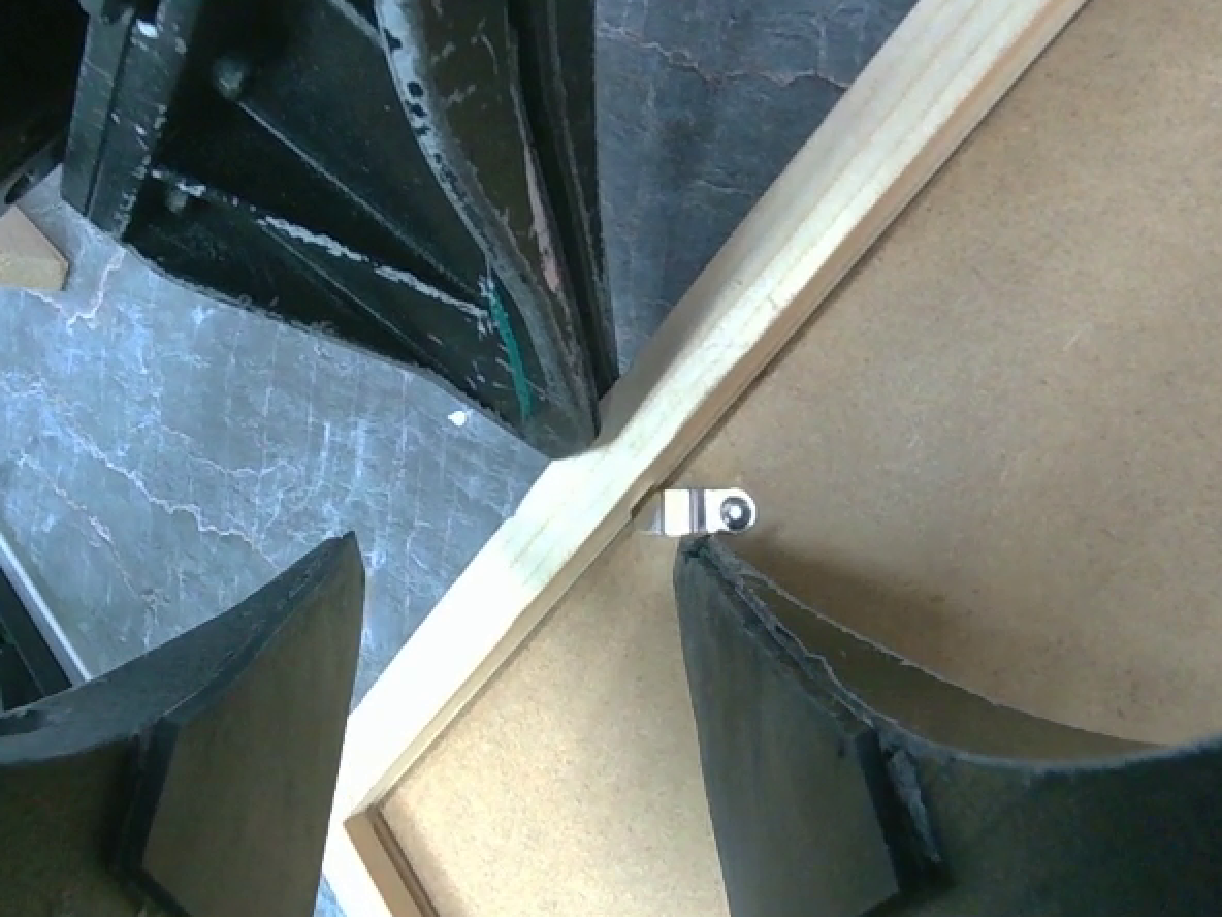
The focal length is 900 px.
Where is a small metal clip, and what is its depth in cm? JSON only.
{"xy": [694, 513], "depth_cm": 15.3}
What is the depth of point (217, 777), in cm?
8.0
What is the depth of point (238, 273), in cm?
13.3
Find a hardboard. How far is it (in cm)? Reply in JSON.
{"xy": [1064, 447], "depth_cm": 12.0}
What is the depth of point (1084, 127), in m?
0.12
